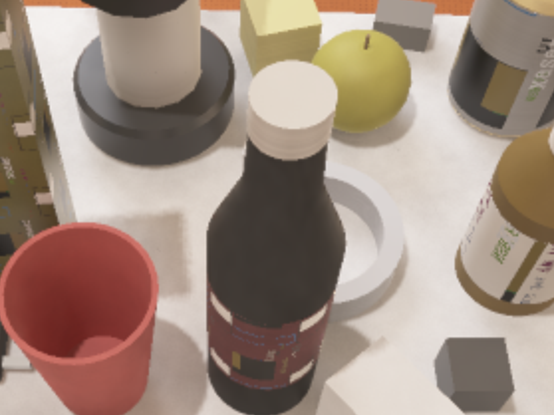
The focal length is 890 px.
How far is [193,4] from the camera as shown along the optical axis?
51.5 cm

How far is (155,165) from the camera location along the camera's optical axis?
57.3cm

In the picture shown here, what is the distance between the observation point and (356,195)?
55.3 centimetres

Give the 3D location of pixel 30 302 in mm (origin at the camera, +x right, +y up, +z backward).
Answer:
(-125, -48, -440)

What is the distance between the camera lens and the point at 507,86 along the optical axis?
565 millimetres

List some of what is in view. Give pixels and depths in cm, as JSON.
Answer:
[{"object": "bottle", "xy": [275, 247], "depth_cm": 35.6}, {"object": "cube", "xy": [278, 24], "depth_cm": 59.2}]

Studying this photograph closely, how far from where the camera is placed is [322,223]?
0.361m

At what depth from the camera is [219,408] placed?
1.602 feet

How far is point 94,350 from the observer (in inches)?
19.61

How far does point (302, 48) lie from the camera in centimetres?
60.8
